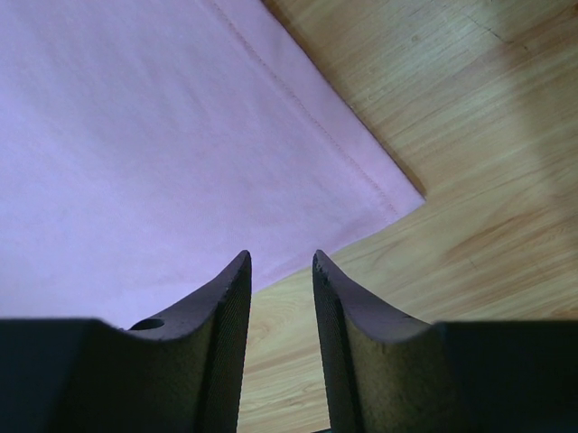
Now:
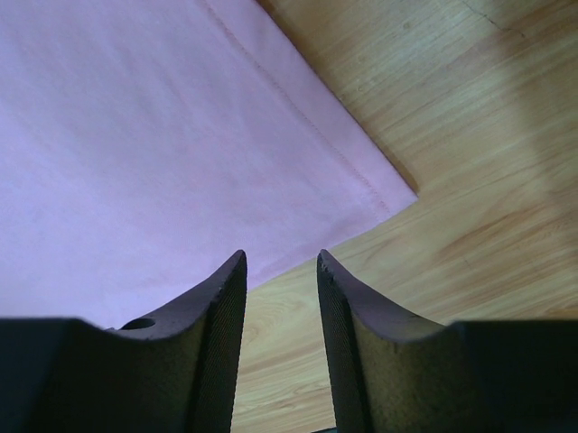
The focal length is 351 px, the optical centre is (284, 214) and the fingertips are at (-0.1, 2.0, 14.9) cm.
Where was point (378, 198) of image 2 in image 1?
[387, 201]
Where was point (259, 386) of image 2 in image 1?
[270, 383]
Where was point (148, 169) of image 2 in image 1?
[168, 172]
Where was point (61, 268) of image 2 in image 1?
[82, 267]
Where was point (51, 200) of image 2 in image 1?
[76, 201]
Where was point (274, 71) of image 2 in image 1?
[289, 81]
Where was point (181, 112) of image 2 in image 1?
[201, 118]
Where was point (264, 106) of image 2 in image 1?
[279, 114]
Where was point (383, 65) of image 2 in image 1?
[392, 75]
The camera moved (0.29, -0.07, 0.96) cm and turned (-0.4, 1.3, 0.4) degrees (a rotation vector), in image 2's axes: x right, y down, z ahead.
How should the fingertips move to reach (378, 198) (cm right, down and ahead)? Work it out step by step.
In image 1: (387, 201)
Lens distortion: small
With the camera's turn undone = (387, 201) rotated by (0.4, -1.3, -0.4) degrees = (378, 198)
Shift in x = 378 - 378 = 0 px, too small to triangulate
Estimated depth ≈ 18.8 cm
Right of the camera = (x - centre x) * depth / focal length = (378 - 284) * 18.8 / 351 = 5.0 cm
Down from the camera = (y - centre y) * depth / focal length = (198 - 214) * 18.8 / 351 = -0.9 cm
From the fingertips = (right, down, depth) - fingertips = (5.0, -0.9, 18.8) - (-0.1, 2.0, 14.9) = (5.1, -2.9, 3.9) cm
Between the fingers? no
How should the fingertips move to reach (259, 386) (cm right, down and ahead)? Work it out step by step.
In image 1: (270, 383)
Lens distortion: small
With the camera's turn undone = (270, 383) rotated by (0.4, -1.3, -0.4) degrees = (263, 380)
Shift in y = 380 - 386 = -6 px, too small to triangulate
Estimated depth ≈ 32.3 cm
Right of the camera ≈ -2.3 cm
Down from the camera ≈ 16.0 cm
From the fingertips = (right, down, depth) - fingertips = (-2.3, 16.0, 32.3) - (-0.1, 2.0, 14.9) = (-2.2, 14.0, 17.4) cm
Between the fingers? no
